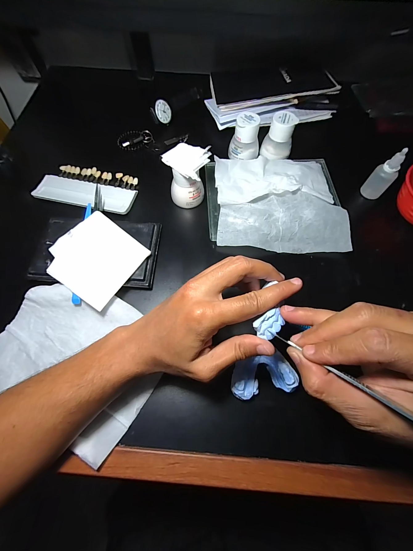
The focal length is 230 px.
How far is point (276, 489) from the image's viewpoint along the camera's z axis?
0.215 meters

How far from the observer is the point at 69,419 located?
0.194m

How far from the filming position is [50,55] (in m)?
0.494

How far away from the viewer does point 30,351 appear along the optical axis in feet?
0.862

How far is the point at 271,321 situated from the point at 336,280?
165mm

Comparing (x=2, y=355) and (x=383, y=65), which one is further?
(x=383, y=65)

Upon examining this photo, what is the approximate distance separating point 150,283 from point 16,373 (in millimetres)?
172

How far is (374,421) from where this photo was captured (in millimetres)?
149

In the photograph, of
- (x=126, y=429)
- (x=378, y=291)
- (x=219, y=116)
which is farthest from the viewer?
(x=219, y=116)

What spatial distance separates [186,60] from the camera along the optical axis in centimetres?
49.2

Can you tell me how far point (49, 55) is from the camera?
19.45 inches

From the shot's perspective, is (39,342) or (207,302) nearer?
(207,302)

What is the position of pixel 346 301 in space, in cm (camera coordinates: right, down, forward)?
(17.8, 3.3, 29.4)

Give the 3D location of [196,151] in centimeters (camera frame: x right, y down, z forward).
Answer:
(-1.3, -16.4, 30.9)

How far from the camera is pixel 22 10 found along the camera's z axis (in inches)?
16.67

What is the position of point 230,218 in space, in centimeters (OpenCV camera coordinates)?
(3.5, -8.2, 33.6)

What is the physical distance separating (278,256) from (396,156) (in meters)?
0.207

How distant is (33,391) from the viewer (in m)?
0.196

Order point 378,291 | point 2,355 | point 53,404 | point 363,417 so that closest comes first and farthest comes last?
point 363,417
point 53,404
point 2,355
point 378,291

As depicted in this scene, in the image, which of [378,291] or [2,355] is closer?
[2,355]

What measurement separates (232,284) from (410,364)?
0.125 meters

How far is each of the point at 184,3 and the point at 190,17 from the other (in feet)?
0.063
